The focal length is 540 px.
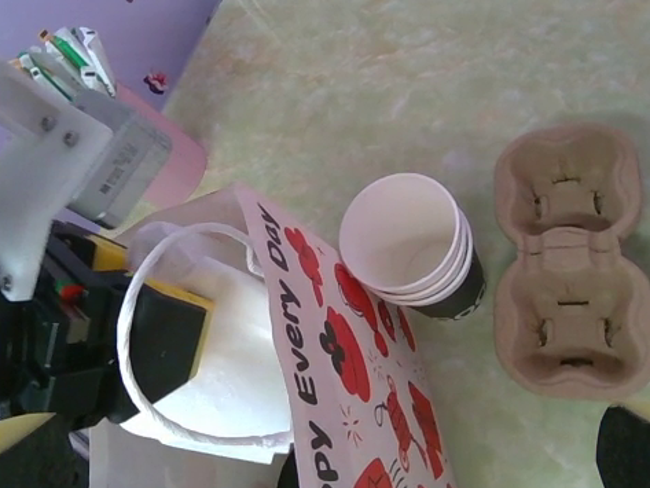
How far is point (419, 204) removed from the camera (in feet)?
1.308

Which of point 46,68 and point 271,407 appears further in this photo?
point 46,68

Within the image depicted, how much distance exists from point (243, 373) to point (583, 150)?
333 mm

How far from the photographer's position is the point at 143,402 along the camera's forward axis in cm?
21.1

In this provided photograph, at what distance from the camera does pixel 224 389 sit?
256 mm

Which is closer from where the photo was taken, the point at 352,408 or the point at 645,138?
the point at 352,408

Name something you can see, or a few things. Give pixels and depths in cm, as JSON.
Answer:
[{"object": "red-flowered paper bag", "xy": [355, 388], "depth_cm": 30.0}]

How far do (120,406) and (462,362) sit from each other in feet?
1.043

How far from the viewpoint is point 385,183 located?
39.1cm

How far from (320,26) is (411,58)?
0.531 feet

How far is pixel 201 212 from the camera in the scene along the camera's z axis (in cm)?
30.3

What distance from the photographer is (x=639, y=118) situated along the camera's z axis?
463 mm

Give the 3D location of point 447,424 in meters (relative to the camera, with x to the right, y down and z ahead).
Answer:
(0.102, 0.149, 0.449)

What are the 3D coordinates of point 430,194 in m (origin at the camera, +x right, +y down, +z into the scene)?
(0.076, -0.035, 0.382)

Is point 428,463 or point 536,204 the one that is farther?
point 536,204

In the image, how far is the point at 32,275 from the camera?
185 mm

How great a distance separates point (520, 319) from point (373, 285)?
12.1 centimetres

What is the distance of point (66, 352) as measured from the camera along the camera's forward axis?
0.617 ft
